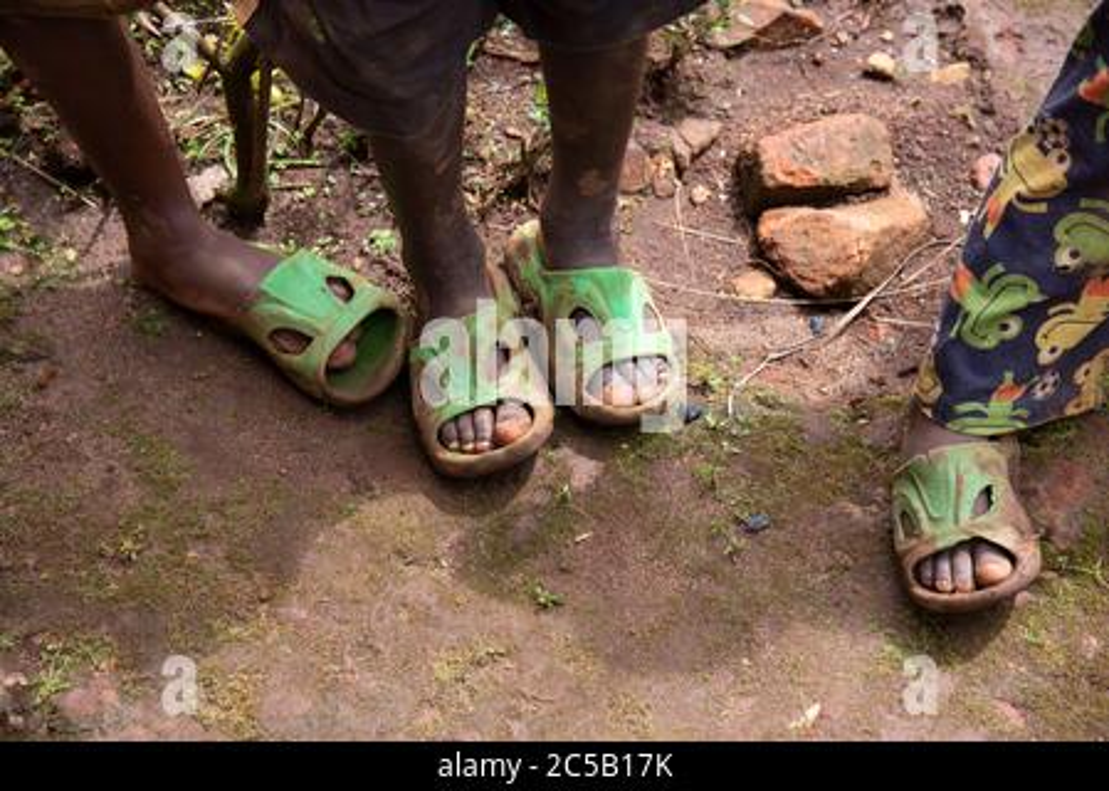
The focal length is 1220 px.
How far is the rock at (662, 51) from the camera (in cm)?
248.0
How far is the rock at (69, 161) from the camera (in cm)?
225.4
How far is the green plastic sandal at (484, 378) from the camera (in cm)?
190.0
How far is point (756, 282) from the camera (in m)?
2.264
